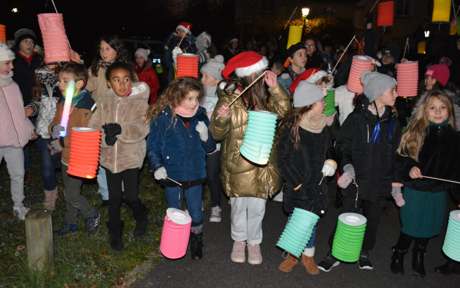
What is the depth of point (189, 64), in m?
5.38
